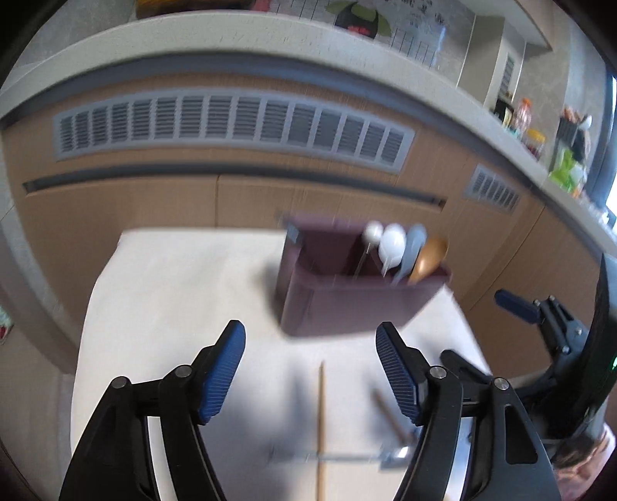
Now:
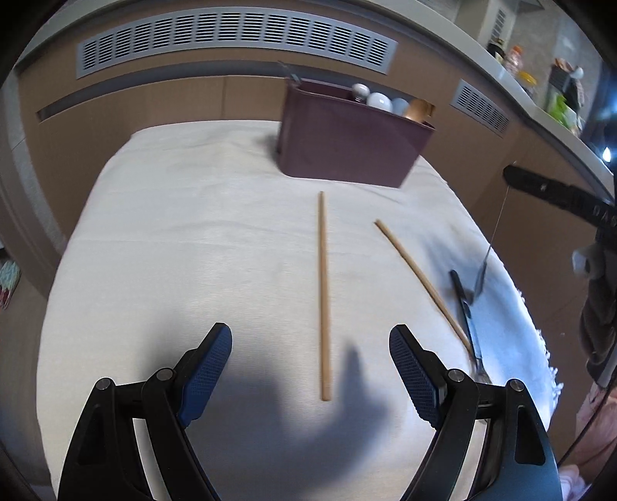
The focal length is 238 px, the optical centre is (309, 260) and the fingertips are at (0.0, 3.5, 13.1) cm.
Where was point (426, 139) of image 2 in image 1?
[441, 286]
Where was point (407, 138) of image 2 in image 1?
[420, 290]
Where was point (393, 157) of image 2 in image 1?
[403, 304]
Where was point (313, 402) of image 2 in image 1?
out of view
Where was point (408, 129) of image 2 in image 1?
[423, 284]
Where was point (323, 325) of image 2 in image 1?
[319, 496]
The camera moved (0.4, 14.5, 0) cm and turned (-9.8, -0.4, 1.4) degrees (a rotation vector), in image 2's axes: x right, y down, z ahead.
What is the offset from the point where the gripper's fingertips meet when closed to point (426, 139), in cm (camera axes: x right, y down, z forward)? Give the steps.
Same point in image 1: (441, 286)
Lens distortion: too large to triangulate
Depth by eye ≈ 24.7 cm
Right of the camera ≈ 14.9 cm
Down from the camera ≈ -15.4 cm
Offset = (right, down, depth) − fingertips = (14.9, -15.4, 24.7) − (0.0, 3.5, 13.1) = (14.9, -18.9, 11.6) cm
Between the fingers? no
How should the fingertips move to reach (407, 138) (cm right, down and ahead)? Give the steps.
Same point in image 1: (420, 290)
Lens distortion: too large to triangulate
Depth by eye ≈ 24.2 cm
Right of the camera ≈ 11.8 cm
Down from the camera ≈ -14.8 cm
Offset = (right, down, depth) − fingertips = (11.8, -14.8, 24.2) − (0.0, 3.5, 13.1) = (11.8, -18.3, 11.1) cm
Between the fingers? no
